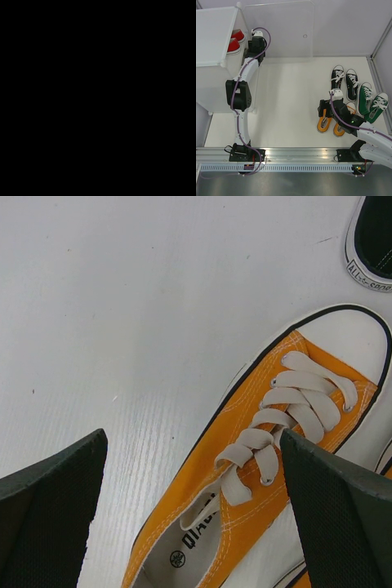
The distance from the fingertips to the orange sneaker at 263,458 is 0.051 m.
